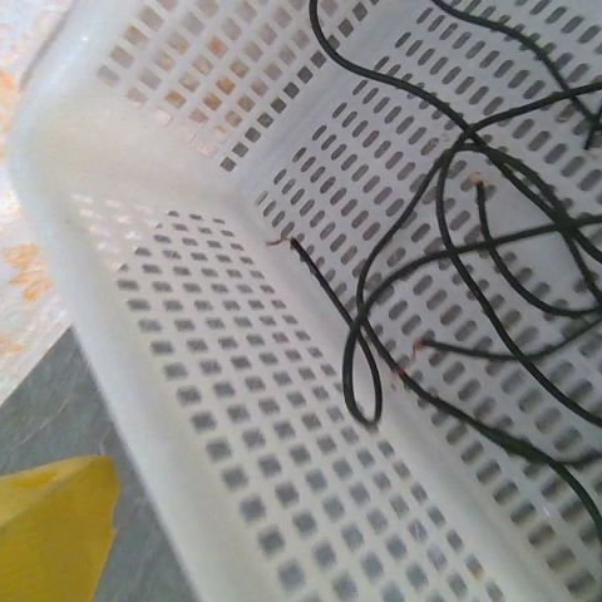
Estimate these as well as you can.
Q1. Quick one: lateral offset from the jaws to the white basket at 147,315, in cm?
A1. Best guess: 7.7 centimeters to the left.

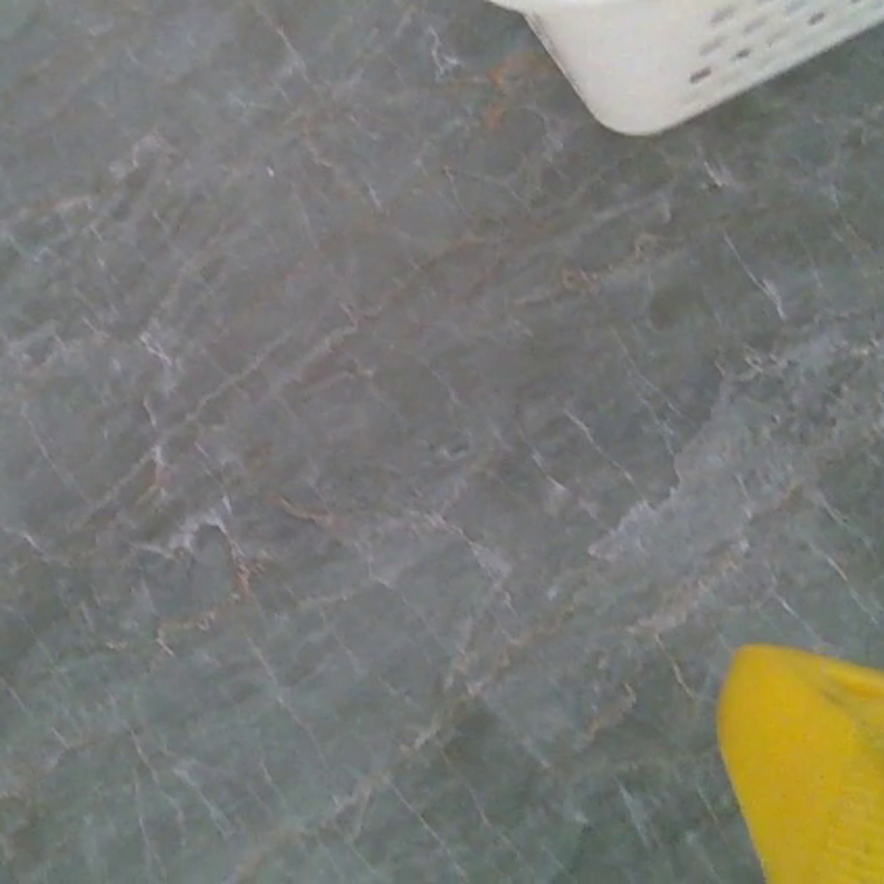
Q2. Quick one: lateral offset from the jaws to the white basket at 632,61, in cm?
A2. Best guess: 7.4 centimeters to the right.

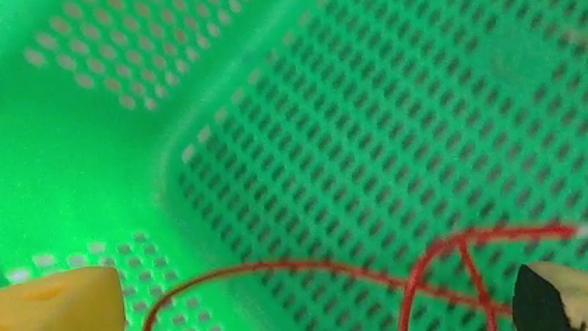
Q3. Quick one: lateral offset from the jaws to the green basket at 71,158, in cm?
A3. Best guess: 9.3 centimeters to the left.

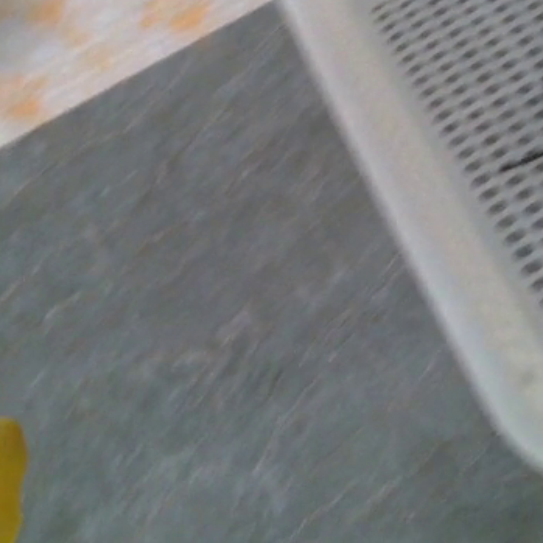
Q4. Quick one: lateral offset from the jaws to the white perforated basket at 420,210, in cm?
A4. Best guess: 4.7 centimeters to the right.

